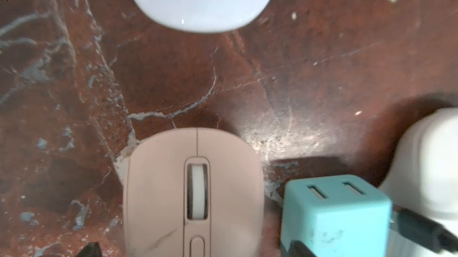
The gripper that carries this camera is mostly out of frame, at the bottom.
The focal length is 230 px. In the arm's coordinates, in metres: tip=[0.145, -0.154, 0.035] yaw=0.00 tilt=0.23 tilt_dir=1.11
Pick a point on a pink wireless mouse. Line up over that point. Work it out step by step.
Pink wireless mouse: at (192, 220)
Spot straight below the gripper: (194, 254)
Error right in the image ≈ -0.001 m
Error up in the image ≈ 0.018 m
Image right, in the arm's axes = (cos(yaw), sin(yaw)) = (cos(0.00), sin(0.00)) = (1.000, 0.000)
Image up, in the arm's axes = (-sin(yaw), cos(yaw)) = (0.000, 1.000)
Move = error right × image right + error up × image up = -0.001 × (1.000, 0.000) + 0.018 × (0.000, 1.000) = (-0.001, 0.018) m
Target = tip + move = (0.145, -0.154) + (-0.001, 0.018) = (0.144, -0.136) m
Length of the move = √((-0.001)² + 0.018²) = 0.018 m
Lined up to begin with (within 0.02 m)? 0.018 < 0.02, so yes
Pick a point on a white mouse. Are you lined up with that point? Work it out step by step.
White mouse: at (455, 203)
Spot straight below the gripper: (194, 254)
Error right in the image ≈ 0.112 m
Error up in the image ≈ 0.016 m
Image right, in the arm's axes = (cos(yaw), sin(yaw)) = (cos(0.00), sin(0.00)) = (1.000, 0.000)
Image up, in the arm's axes = (-sin(yaw), cos(yaw)) = (0.000, 1.000)
Move = error right × image right + error up × image up = 0.112 × (1.000, 0.000) + 0.016 × (0.000, 1.000) = (0.112, 0.016) m
Target = tip + move = (0.145, -0.154) + (0.112, 0.016) = (0.257, -0.138) m
Length of the move = √(0.112² + 0.016²) = 0.113 m
Lined up (within 0.02 m)? 0.113 ≥ 0.02, so no
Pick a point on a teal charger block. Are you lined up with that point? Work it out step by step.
Teal charger block: at (332, 220)
Spot straight below the gripper: (194, 254)
Error right in the image ≈ 0.059 m
Error up in the image ≈ 0.009 m
Image right, in the arm's axes = (cos(yaw), sin(yaw)) = (cos(0.00), sin(0.00)) = (1.000, 0.000)
Image up, in the arm's axes = (-sin(yaw), cos(yaw)) = (0.000, 1.000)
Move = error right × image right + error up × image up = 0.059 × (1.000, 0.000) + 0.009 × (0.000, 1.000) = (0.059, 0.009) m
Target = tip + move = (0.145, -0.154) + (0.059, 0.009) = (0.204, -0.145) m
Length of the move = √(0.059² + 0.009²) = 0.060 m
Lined up (within 0.02 m)? 0.060 ≥ 0.02, so no
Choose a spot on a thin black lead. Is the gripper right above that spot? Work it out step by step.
Thin black lead: at (426, 233)
Spot straight below the gripper: (194, 254)
Error right in the image ≈ 0.095 m
Error up in the image ≈ 0.007 m
Image right, in the arm's axes = (cos(yaw), sin(yaw)) = (cos(0.00), sin(0.00)) = (1.000, 0.000)
Image up, in the arm's axes = (-sin(yaw), cos(yaw)) = (0.000, 1.000)
Move = error right × image right + error up × image up = 0.095 × (1.000, 0.000) + 0.007 × (0.000, 1.000) = (0.095, 0.007) m
Target = tip + move = (0.145, -0.154) + (0.095, 0.007) = (0.240, -0.147) m
Length of the move = √(0.095² + 0.007²) = 0.095 m
Lined up (within 0.02 m)? 0.095 ≥ 0.02, so no
